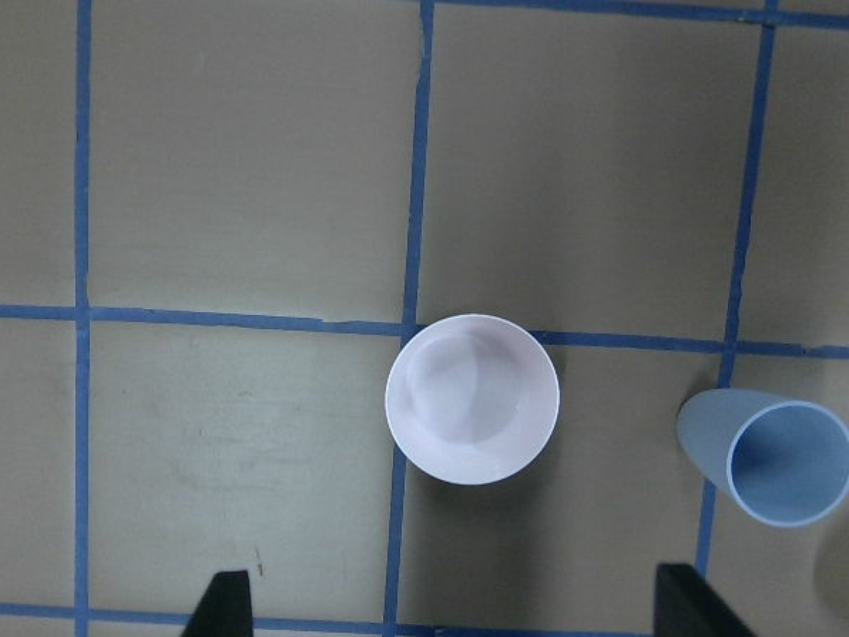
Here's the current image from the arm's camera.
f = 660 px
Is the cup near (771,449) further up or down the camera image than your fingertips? Up
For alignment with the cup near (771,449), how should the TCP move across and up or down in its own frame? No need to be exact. Right 0.25 m / down 0.05 m
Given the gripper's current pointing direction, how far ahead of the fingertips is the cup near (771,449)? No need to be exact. ~0.29 m
